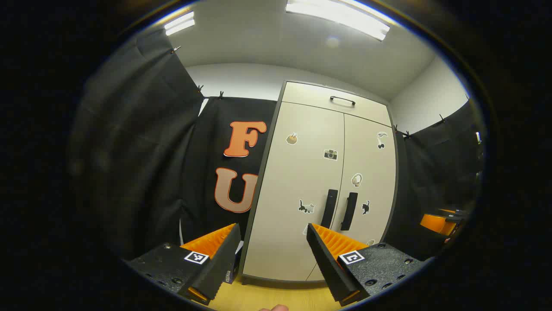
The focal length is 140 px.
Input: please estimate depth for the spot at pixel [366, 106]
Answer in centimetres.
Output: 48.2 centimetres, roughly.
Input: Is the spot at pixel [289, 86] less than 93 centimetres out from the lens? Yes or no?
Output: Yes.
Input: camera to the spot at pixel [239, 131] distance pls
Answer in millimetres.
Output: Roughly 875 millimetres from the viewpoint.
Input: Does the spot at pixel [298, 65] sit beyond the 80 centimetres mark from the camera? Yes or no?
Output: Yes.
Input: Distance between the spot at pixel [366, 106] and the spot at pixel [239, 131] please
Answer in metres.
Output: The distance is about 0.757 metres.
